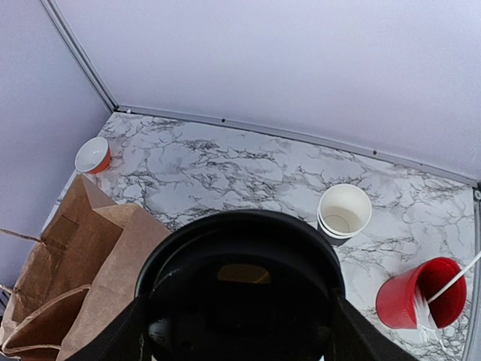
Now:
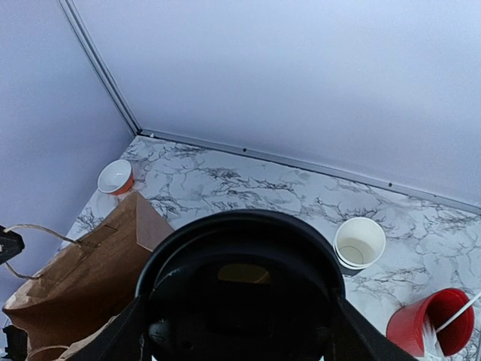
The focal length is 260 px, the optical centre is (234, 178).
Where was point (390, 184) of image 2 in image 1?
[374, 152]
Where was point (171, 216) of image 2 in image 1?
[150, 191]
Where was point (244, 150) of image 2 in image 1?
[223, 120]
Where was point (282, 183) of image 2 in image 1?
[262, 153]
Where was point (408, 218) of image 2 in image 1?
[394, 186]
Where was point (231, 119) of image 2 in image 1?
[208, 89]
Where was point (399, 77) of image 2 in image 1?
[381, 40]
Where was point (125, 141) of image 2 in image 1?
[102, 119]
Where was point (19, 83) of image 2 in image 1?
out of view
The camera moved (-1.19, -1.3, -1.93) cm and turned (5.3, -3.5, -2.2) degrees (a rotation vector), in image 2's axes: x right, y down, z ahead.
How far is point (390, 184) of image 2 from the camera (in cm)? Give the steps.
Same point in image 1: (374, 152)
Lens distortion: too large to triangulate
Depth ~ 57.2 cm
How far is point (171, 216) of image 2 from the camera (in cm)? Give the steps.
Same point in image 1: (150, 191)
Lens distortion: small
Corrected for the turn = (150, 191) rotated by (-5.3, 3.5, 2.2) degrees = (166, 212)
Disparity in x = 166 - 171 = -5 px, too small to triangulate
Depth ~ 64.1 cm
